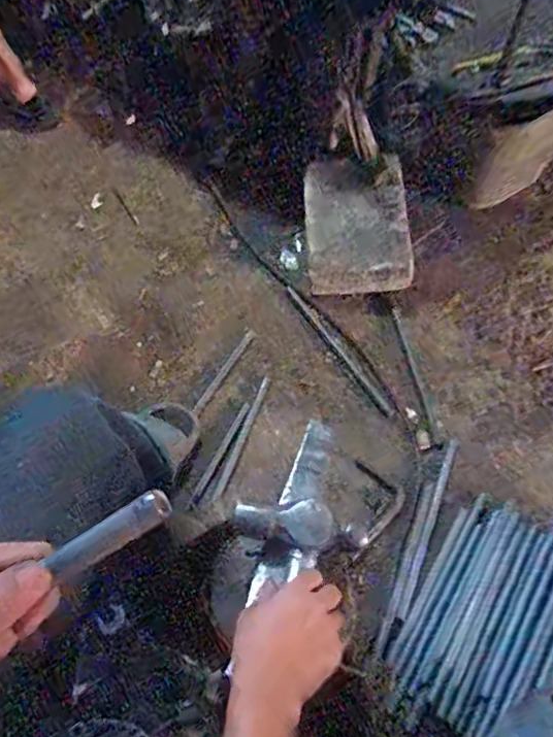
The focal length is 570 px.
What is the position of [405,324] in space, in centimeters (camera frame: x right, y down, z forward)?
(25.4, -8.1, 120.5)

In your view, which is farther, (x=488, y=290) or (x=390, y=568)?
(x=488, y=290)

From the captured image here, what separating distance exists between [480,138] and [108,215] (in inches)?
31.91

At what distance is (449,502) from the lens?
992 millimetres

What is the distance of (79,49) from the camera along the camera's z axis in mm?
1346

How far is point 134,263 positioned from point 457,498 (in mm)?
808

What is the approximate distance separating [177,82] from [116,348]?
650mm

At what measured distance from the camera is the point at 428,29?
124.9cm

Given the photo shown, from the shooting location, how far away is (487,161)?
1.323 meters

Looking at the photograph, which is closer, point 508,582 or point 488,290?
point 508,582

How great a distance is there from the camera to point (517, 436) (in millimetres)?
1081

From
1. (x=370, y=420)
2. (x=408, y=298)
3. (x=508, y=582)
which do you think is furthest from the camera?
(x=408, y=298)

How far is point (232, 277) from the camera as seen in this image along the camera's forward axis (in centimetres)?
124.4

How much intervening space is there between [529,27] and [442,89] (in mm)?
173

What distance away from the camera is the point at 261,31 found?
4.341 feet

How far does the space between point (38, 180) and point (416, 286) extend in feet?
2.896

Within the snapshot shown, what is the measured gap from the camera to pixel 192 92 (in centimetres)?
138.6

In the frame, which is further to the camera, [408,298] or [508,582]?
[408,298]

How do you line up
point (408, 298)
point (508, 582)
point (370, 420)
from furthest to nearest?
point (408, 298), point (370, 420), point (508, 582)

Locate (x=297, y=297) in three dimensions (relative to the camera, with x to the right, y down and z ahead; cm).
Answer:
(3.8, -13.8, 121.2)

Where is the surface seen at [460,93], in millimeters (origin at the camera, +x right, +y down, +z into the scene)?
(366, -548, 1299)

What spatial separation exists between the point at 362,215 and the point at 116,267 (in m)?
0.524

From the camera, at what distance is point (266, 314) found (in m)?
1.194
